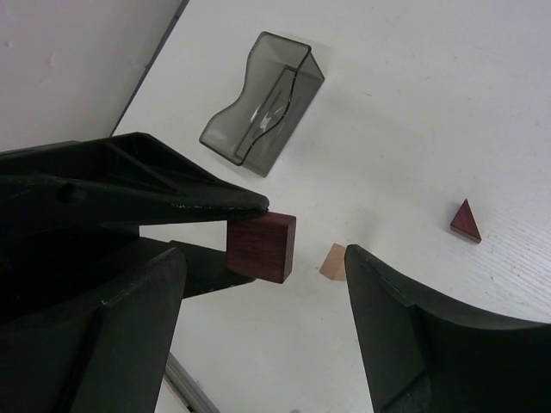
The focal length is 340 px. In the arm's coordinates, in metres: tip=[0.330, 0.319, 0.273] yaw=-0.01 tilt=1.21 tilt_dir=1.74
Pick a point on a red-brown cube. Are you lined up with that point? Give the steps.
Red-brown cube: pixel (261, 248)
Going straight down, the gripper lands at: (271, 254)
Error right in the picture ≈ -0.005 m
Error up in the picture ≈ 0.003 m
Picture right, in the arm's axes = (cos(yaw), sin(yaw)) = (cos(-0.01), sin(-0.01)) = (1.000, -0.010)
Picture up, in the arm's axes = (-sin(yaw), cos(yaw)) = (0.010, 1.000)
Move = error right * picture right + error up * picture up = -0.005 * (1.000, -0.010) + 0.003 * (0.010, 1.000) = (-0.005, 0.003) m
Target = tip + move = (0.330, 0.319) + (-0.005, 0.003) = (0.325, 0.322) m
Distance to move = sqrt((-0.005)^2 + 0.003^2) = 0.006 m
Lined up (within 0.02 m)? 0.006 < 0.02, so yes
